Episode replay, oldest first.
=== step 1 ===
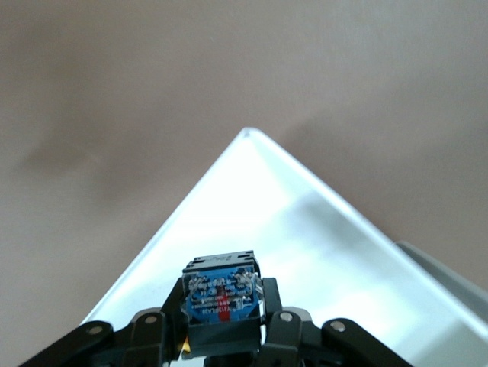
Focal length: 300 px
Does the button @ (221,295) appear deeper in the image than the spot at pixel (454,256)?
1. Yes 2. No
2.
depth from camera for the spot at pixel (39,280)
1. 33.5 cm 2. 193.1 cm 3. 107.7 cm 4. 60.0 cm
1.
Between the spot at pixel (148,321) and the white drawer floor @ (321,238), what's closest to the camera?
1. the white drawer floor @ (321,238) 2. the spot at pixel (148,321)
2.
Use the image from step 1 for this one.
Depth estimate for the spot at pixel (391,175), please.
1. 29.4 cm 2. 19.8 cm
1.
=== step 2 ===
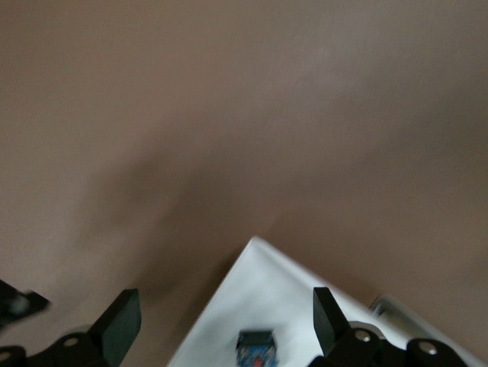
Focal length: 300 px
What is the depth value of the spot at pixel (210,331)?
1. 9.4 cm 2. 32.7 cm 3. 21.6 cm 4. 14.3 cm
2.
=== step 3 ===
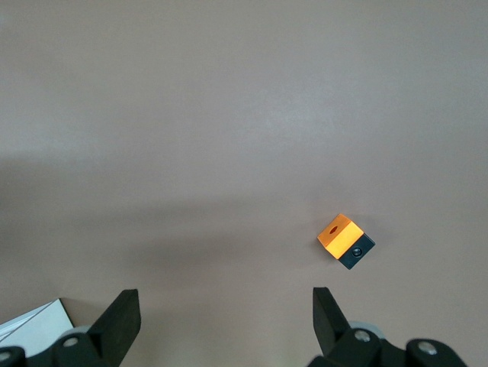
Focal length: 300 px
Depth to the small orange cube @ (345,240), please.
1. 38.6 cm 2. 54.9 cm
2.
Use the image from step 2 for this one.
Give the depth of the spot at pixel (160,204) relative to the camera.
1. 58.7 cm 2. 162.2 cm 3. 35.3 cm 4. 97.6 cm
3.
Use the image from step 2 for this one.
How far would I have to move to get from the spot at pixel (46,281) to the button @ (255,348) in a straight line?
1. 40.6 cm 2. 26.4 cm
2.
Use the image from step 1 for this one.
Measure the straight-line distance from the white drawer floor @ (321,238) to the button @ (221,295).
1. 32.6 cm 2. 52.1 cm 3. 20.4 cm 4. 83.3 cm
3.
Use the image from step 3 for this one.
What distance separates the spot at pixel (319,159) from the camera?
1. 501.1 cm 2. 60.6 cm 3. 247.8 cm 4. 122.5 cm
2.
